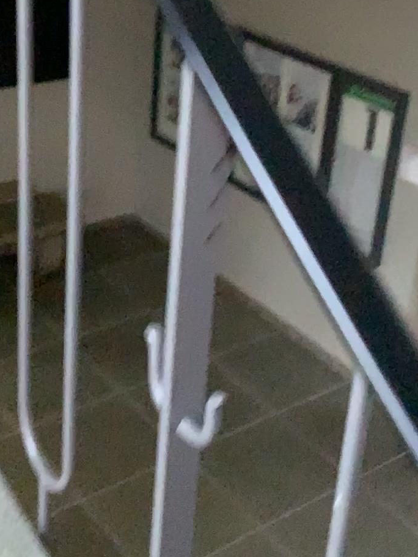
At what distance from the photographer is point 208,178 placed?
0.81 m

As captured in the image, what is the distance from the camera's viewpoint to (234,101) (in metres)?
0.72

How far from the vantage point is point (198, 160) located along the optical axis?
2.61 ft

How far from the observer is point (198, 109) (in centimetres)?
76
